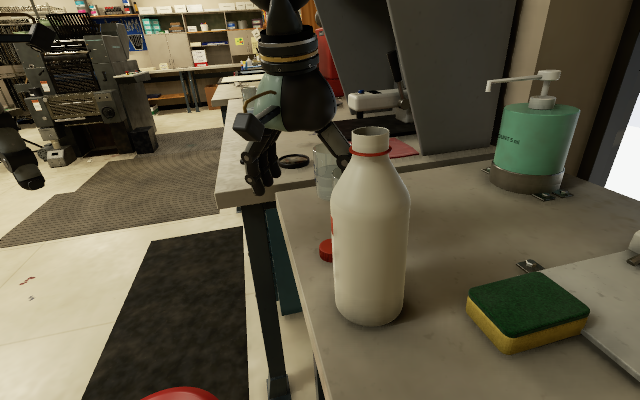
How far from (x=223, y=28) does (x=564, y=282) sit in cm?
751.2

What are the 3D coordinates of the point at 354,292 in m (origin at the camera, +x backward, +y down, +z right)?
(-0.330, 0.096, 0.036)

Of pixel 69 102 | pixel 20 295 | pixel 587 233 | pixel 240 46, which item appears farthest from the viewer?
pixel 240 46

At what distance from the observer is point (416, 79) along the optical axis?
2.423 feet

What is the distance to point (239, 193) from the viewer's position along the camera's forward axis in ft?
2.339

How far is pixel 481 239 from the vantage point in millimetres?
484

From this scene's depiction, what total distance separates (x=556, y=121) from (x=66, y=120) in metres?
4.533

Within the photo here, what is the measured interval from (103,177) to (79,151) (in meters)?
1.064

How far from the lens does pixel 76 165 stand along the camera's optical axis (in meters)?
3.713

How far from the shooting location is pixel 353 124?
113.0cm

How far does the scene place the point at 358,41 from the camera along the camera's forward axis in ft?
4.032

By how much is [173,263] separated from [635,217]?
195.7cm

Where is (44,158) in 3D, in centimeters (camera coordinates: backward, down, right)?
(-387.5, -50.7, -336.9)

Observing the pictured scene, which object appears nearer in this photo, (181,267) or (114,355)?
(114,355)

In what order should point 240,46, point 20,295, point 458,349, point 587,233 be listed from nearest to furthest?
point 458,349, point 587,233, point 20,295, point 240,46

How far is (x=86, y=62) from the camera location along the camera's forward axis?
3.595 meters

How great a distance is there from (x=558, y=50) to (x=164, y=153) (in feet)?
13.292

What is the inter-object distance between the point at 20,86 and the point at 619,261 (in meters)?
5.087

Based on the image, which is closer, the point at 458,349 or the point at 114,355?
the point at 458,349

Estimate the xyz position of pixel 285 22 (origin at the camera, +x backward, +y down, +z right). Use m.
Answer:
(-0.273, -0.153, -0.030)

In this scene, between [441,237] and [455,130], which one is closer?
[441,237]

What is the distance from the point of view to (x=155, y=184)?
3.009 meters

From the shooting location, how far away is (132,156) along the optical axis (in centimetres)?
390.7
